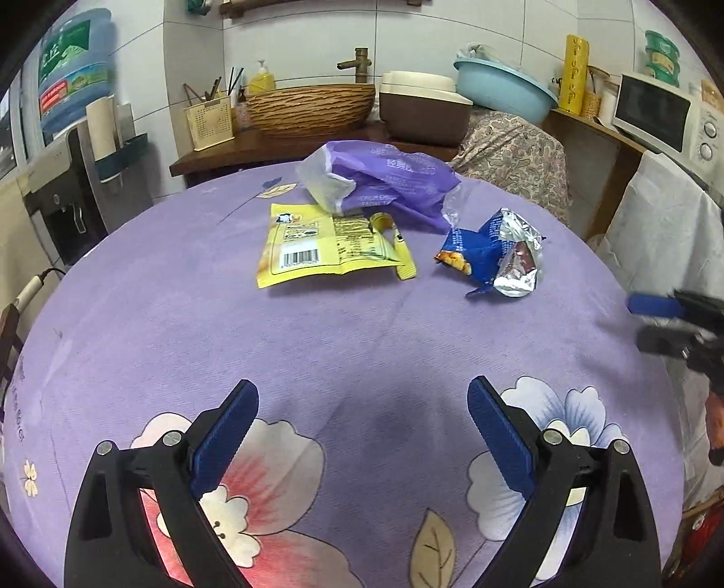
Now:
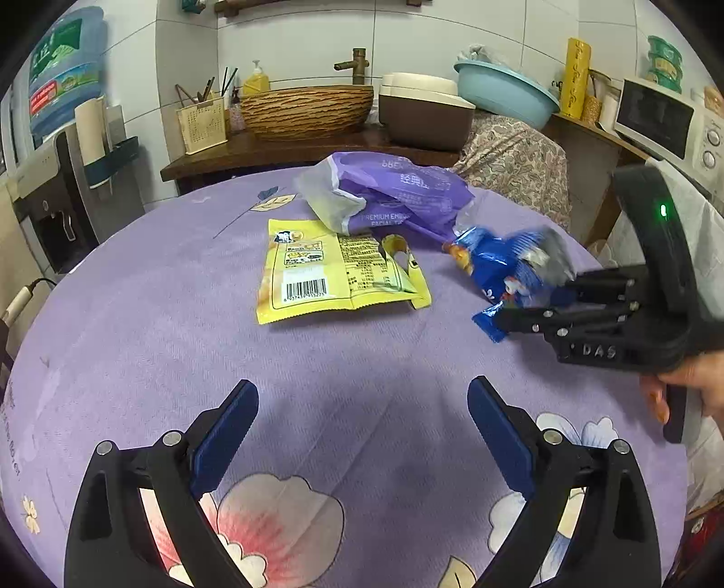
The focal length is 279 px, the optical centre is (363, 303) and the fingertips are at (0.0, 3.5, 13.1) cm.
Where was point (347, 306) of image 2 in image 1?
[336, 271]
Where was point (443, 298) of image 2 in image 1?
[428, 272]
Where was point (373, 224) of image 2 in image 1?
[363, 204]
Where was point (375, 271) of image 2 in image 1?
[363, 243]
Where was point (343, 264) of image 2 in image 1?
[335, 238]
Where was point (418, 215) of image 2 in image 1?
[405, 197]
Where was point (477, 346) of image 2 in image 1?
[459, 315]
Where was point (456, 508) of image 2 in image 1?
[433, 460]
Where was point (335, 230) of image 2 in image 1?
[330, 211]
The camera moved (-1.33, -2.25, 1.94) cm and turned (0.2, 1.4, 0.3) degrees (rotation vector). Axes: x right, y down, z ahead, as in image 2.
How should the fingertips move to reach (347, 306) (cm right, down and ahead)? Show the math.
Same point in image 1: (336, 271)
Lens distortion: small
Corrected for the turn = (336, 271) rotated by (-0.2, -1.4, -0.3) degrees = (329, 272)
Parallax in y = 272 - 306 = -34 px
Pixels from centre = 272 - 303 = -31 px
Depth = (focal length * move down - pixels from centre * move ahead) / parallax = (279 * (-2.25) - (-31) * 1.94) / (-34) = (-627.75 - (-60.14)) / (-34) = -567.61 / (-34) = 16.7 cm
Right of the camera = (x - centre x) * depth / focal length = (347 - 363) * 16.7 / 279 = -1.0 cm
Down from the camera = (y - centre y) * depth / focal length = (306 - 303) * 16.7 / 279 = 0.2 cm
Offset = (right, down, depth) - fingertips = (-1.0, 0.2, 16.7) - (0.0, 3.5, 13.1) = (-1.0, -3.3, 3.6) cm
If I closed now, would that point be between the fingertips? no
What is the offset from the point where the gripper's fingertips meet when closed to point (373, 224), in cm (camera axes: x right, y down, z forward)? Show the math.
Same point in image 1: (363, 204)
Lens distortion: too large to triangulate
Depth by eye ~ 20.6 cm
Right of the camera ~ 0.8 cm
Down from the camera ~ -6.1 cm
Offset = (right, down, depth) - fingertips = (0.8, -6.1, 20.6) - (0.0, 3.5, 13.1) = (0.8, -9.6, 7.5) cm
If I closed now, would that point be between the fingertips? no
